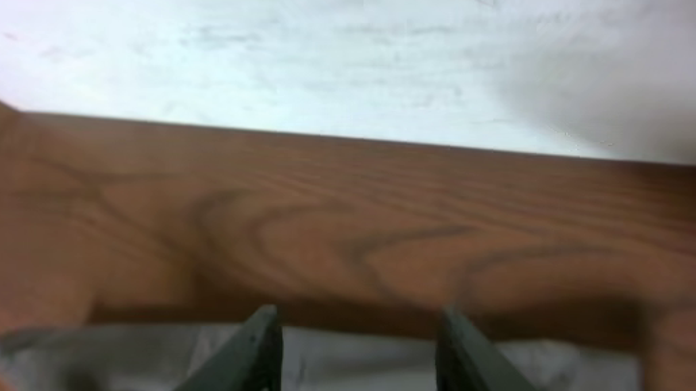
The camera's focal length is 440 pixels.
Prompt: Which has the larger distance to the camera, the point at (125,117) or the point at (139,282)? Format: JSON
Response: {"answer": "point at (125,117)"}

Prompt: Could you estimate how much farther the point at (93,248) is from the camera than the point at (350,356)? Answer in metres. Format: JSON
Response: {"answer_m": 0.204}

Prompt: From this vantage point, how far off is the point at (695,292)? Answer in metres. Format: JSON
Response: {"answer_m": 0.254}

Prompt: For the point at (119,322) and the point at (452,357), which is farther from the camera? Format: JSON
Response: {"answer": "point at (119,322)"}

